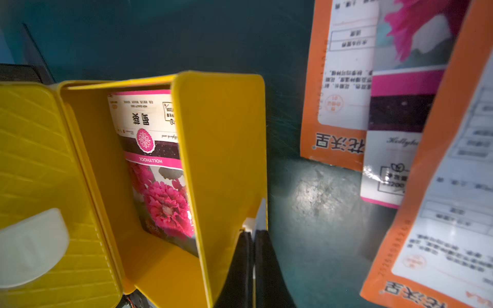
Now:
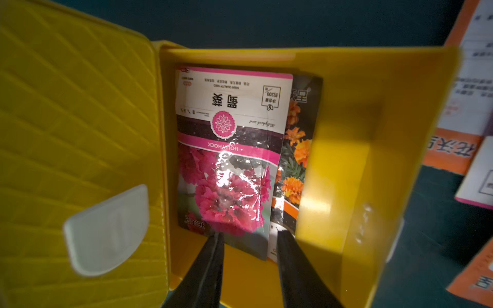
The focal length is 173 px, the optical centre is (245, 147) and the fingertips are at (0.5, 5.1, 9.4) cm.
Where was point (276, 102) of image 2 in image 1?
[174, 117]
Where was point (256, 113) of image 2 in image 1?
[163, 127]
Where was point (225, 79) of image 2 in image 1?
[136, 100]
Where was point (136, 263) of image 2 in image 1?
[70, 273]
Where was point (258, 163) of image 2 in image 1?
[180, 173]
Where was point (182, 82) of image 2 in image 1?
[111, 105]
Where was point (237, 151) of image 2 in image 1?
[161, 163]
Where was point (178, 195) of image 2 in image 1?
[136, 203]
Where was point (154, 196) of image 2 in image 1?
[81, 215]
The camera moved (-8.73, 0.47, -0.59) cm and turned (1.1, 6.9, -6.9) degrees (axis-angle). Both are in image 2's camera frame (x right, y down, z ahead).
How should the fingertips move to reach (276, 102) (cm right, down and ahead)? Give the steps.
Match in image 1: (174, 117)
Lens distortion: small
Without the rotation = (174, 117) rotated by (-1.1, -6.9, 6.9) degrees = (153, 109)
Shift in x = 153 - 276 = -123 px
Pixels from centre = 153 - 245 = -92 px
Depth = (focal length * move right - pixels from centre * move ahead) / shift = (173 * (-8.73) - (-92) * (-0.59)) / (-123) = (-1510.29 - 54.28) / (-123) = -1564.57 / (-123) = 12.7 cm
Right of the camera: about 2.2 cm
Down from the camera: about -3.0 cm
From the fingertips = (right, down, depth) - fingertips = (2.2, -3.0, 12.7) - (0.5, 5.1, 9.4) = (1.7, -8.1, 3.3) cm
Between the fingers? no
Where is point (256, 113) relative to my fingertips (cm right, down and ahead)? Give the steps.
Match in image 1: (163, 127)
Lens distortion: small
Without the rotation = (163, 127) rotated by (-1.1, -6.9, 6.9) degrees = (139, 117)
Shift in x = 139 - 256 = -117 px
Pixels from centre = 139 - 245 = -106 px
Depth = (focal length * move right - pixels from centre * move ahead) / shift = (173 * (-8.73) - (-106) * (-0.59)) / (-117) = (-1510.29 - 62.54) / (-117) = -1572.83 / (-117) = 13.4 cm
Right of the camera = (x - centre x) * depth / focal length = (256 - 245) * 13.4 / 173 = 0.9 cm
Down from the camera = (y - centre y) * depth / focal length = (113 - 147) * 13.4 / 173 = -2.6 cm
From the fingertips = (right, down, depth) - fingertips = (0.9, -2.6, 13.4) - (0.5, 5.1, 9.4) = (0.4, -7.7, 4.0) cm
Between the fingers? no
